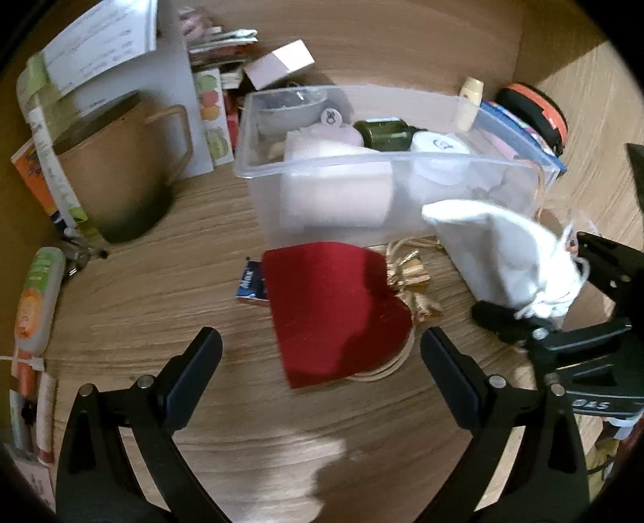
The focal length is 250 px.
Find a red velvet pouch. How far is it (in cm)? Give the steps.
Position in the image: (334, 306)
Endpoints: (273, 325), (400, 298)
Span in the image = sqrt((400 - 273)**2 + (325 - 298)**2) = 130 px
Real span ~ 6.5 cm
Distance from the camera = focal length * real span / span in the image = 250 * 6.5 / 130 = 12.5 cm
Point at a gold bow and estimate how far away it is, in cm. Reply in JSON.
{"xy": [411, 274], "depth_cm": 12.6}
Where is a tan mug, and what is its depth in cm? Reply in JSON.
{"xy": [117, 169], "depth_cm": 12.5}
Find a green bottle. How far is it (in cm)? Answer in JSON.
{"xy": [382, 131], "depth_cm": 21.1}
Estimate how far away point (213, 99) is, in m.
0.18
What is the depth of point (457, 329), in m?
0.13
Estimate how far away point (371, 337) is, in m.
0.12
